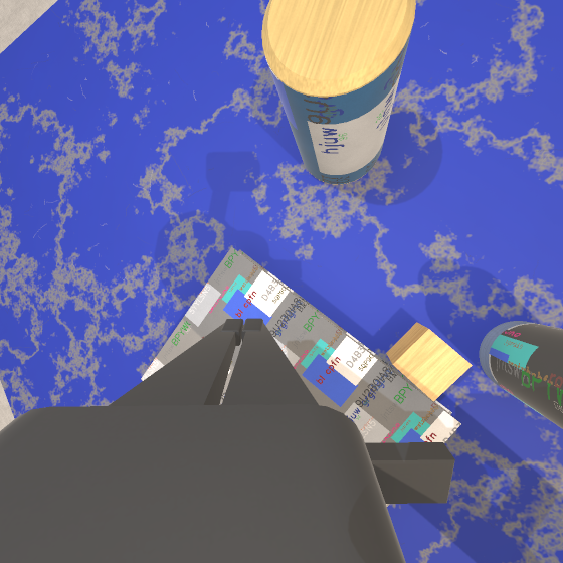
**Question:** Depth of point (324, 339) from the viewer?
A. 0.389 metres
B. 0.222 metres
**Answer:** B

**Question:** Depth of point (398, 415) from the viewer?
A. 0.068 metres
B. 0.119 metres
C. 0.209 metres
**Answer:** C

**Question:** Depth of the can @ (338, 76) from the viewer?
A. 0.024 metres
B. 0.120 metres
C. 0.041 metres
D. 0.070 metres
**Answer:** B

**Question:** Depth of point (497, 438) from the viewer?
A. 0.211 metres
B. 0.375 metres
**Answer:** A

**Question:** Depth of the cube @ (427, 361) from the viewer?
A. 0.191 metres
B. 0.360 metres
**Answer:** A

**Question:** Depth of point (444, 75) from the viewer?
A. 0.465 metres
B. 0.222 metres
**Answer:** B

